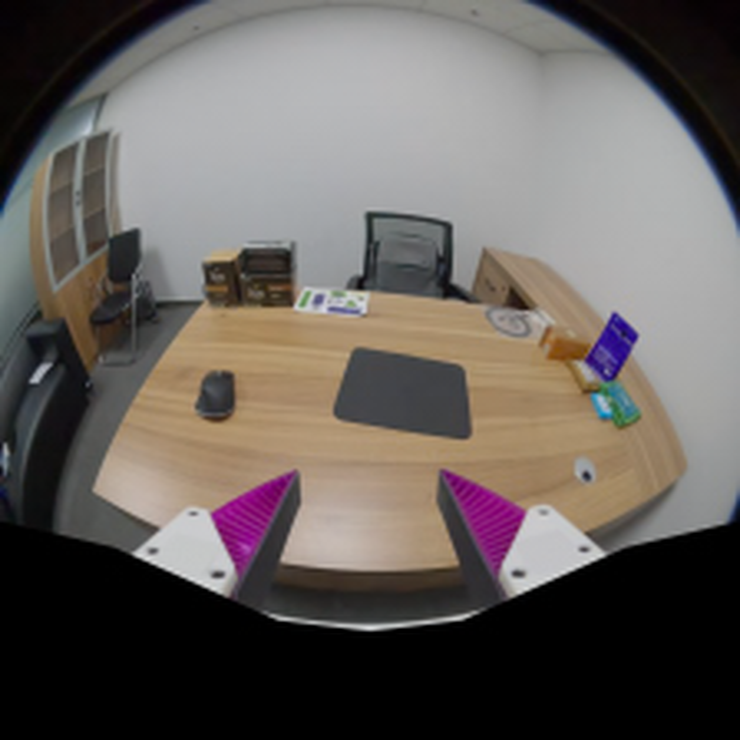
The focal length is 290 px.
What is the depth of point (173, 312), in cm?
199.3
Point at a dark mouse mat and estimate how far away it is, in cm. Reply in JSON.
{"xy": [401, 391], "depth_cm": 56.4}
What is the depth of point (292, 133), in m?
1.273
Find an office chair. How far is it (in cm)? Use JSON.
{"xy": [404, 252], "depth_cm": 115.5}
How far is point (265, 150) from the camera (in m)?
1.330
